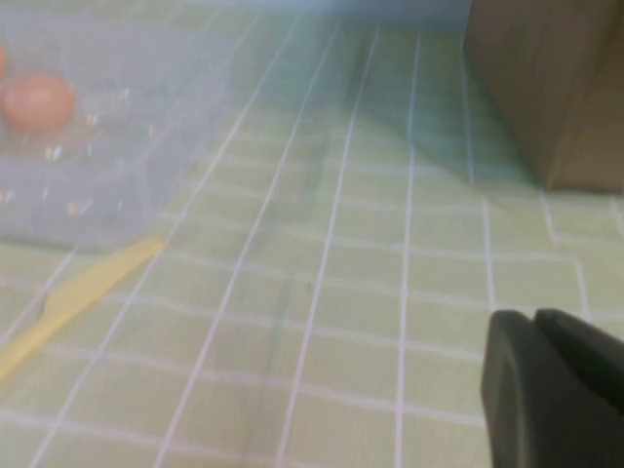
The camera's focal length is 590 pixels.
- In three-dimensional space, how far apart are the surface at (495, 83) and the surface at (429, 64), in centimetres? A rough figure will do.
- About 10cm.
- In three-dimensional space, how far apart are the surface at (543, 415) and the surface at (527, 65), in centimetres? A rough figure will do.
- About 43cm.
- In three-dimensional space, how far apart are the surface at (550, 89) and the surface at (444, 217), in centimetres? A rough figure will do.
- About 12cm.
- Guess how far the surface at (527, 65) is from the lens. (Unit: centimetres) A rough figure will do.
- The surface at (527, 65) sits about 45cm away.
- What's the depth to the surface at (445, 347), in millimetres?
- Looks like 296mm.
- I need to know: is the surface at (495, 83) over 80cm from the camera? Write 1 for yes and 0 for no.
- 0
